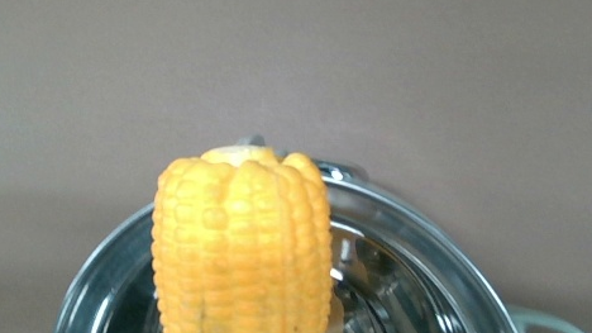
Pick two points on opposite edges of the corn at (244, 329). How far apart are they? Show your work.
Physical span ~ 4.4 cm
Endpoints: (164, 332), (326, 326)
Span in pixels = sqrt((326 - 164)**2 + (332 - 326)**2) = 162 px
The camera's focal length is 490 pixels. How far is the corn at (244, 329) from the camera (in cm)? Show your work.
Distance from the camera = focal length * physical span / span in pixels = 490 * 4.4 / 162 = 13.3 cm
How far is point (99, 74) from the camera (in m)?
0.389
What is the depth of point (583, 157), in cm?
32.8
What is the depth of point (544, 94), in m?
0.332
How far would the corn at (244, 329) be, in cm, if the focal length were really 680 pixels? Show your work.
Distance from the camera = focal length * physical span / span in pixels = 680 * 4.4 / 162 = 18.5 cm
